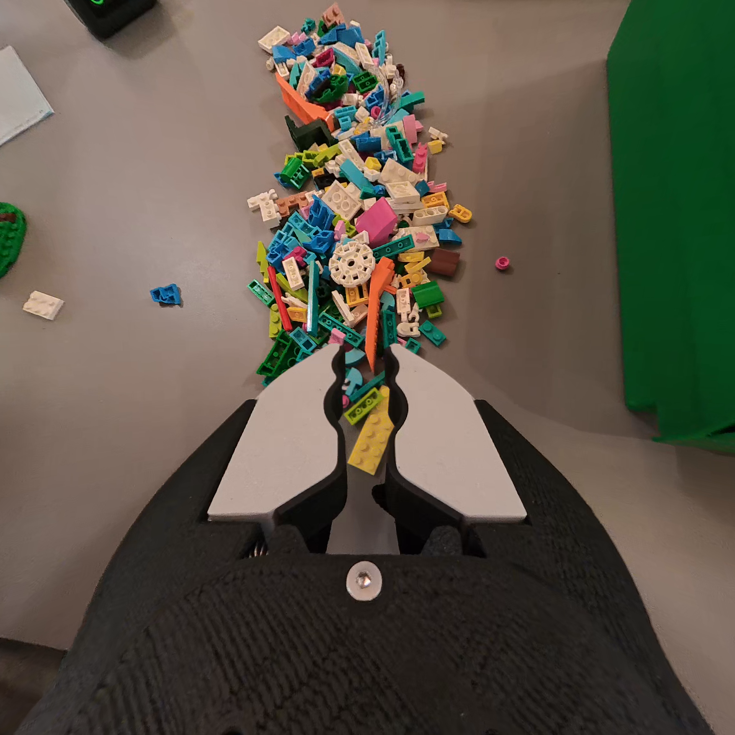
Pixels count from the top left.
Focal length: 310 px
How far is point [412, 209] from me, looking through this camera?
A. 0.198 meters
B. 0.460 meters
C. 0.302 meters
A.
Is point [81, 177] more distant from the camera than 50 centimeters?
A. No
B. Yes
A.
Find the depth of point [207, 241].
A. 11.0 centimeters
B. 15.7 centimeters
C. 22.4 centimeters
C.
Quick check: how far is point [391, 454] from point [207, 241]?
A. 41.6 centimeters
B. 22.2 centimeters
B.
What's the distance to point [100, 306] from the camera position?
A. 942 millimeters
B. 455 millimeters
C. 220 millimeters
C.
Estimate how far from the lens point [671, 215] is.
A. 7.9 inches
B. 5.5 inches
B.
